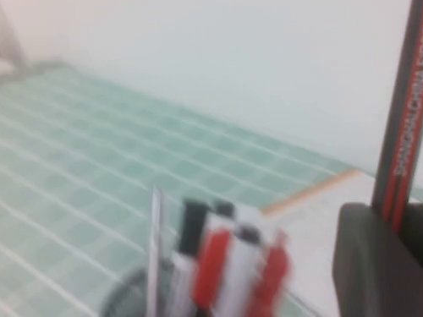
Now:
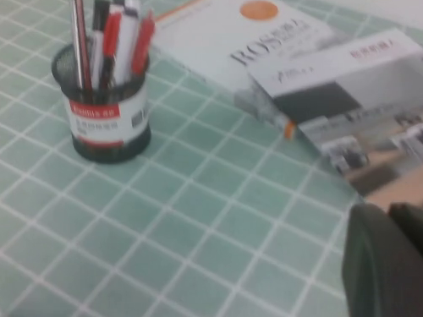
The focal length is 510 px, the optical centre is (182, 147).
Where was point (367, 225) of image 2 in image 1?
on the gripper
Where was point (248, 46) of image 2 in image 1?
hidden
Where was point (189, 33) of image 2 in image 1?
[302, 242]
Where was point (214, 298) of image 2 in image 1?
out of view
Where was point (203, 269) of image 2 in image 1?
out of view
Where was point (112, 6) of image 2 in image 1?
[213, 216]
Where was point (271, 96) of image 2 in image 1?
out of view
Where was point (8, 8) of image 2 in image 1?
[58, 184]
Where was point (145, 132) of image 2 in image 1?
out of view
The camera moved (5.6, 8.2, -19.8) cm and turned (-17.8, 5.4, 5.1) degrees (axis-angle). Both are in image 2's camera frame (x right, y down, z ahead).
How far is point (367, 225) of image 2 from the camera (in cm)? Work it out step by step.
Match in image 1: it moves with the camera, so can't triangulate
Depth ≈ 10.3 cm
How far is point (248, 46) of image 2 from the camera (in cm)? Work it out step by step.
Match in image 1: hidden, so can't triangulate
Depth ≈ 64.7 cm
